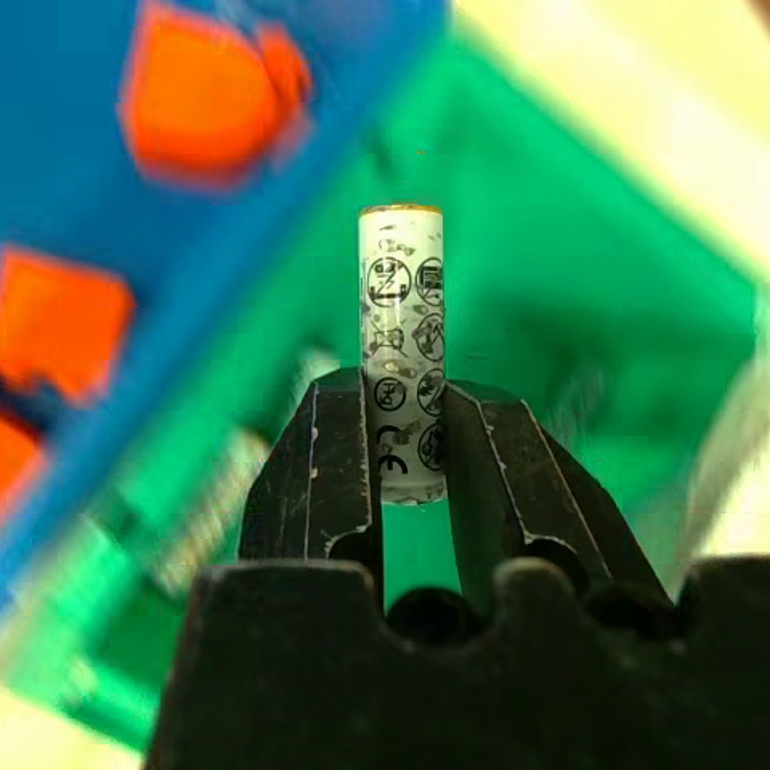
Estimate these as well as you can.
[request] need width of the battery at pixel (403, 355)
Report lengths in cm.
[reply] 1.3 cm
[request] What's the physical length of the battery at pixel (403, 355)? Report lengths in cm.
[reply] 4.7 cm
[request] Quick one: depth of the battery at pixel (403, 355)? Report lengths in cm.
[reply] 9.8 cm
